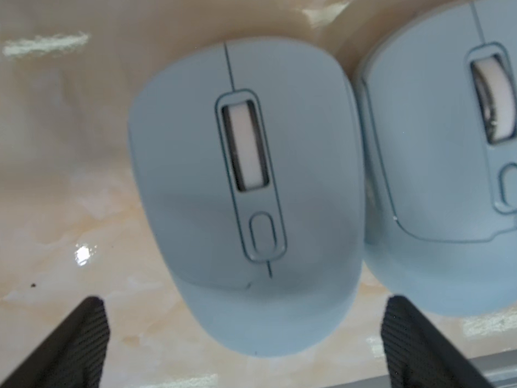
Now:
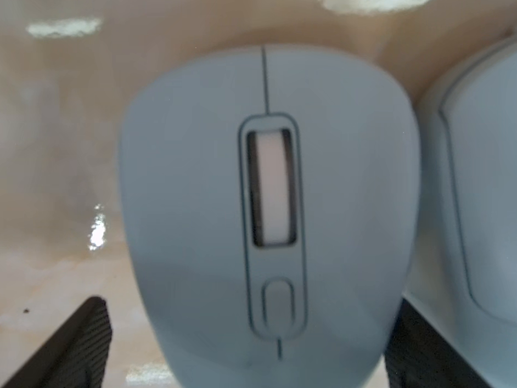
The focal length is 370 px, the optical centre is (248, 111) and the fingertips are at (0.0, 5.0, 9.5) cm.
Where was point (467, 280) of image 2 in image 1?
[392, 207]
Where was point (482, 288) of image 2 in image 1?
[403, 213]
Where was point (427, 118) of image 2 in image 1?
[357, 84]
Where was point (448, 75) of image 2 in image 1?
[369, 52]
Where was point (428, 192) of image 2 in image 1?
[364, 140]
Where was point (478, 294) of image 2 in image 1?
[401, 219]
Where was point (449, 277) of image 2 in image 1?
[380, 207]
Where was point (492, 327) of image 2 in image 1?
[414, 243]
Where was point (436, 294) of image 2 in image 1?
[374, 225]
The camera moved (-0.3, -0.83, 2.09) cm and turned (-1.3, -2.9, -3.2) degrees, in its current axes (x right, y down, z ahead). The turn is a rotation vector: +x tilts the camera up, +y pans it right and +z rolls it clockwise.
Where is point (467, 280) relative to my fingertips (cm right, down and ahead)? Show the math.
Same point in image 1: (392, 207)
Lens distortion: small
Without the rotation = (392, 207) rotated by (1.3, 2.9, 3.2) degrees = (408, 209)
Parallax in y = 209 − 280 = -71 px
Pixels from centre = 209 − 111 = 98 px
Depth = (focal length × move down − pixels from centre × move ahead) ÷ parallax = (370 × (-0.83) − 98 × 2.09) ÷ (-71) = (-307.1 − 204.82) ÷ (-71) = -511.92 ÷ (-71) = 7.2 cm
Right of the camera ≈ 4.3 cm
Down from the camera ≈ 3.1 cm
Offset = (right, down, depth) − fingertips = (4.3, 3.1, 7.2) − (0.0, 5.0, 9.5) = (4.3, -1.9, -2.3) cm
Is that point where the fingertips would close? no
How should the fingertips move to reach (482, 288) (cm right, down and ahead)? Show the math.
Same point in image 1: (403, 213)
Lens distortion: small
Without the rotation = (403, 213) rotated by (1.3, 2.9, 3.2) degrees = (419, 215)
Parallax in y = 215 − 288 = -73 px
Pixels from centre = 215 − 111 = 104 px
Depth = (focal length × move down − pixels from centre × move ahead) ÷ parallax = (370 × (-0.83) − 104 × 2.09) ÷ (-73) = (-307.1 − 217.36) ÷ (-73) = -524.46 ÷ (-73) = 7.2 cm
Right of the camera ≈ 4.6 cm
Down from the camera ≈ 3.2 cm
Offset = (right, down, depth) − fingertips = (4.6, 3.2, 7.2) − (0.0, 5.0, 9.5) = (4.6, -1.8, -2.3) cm
Is that point where the fingertips would close? no
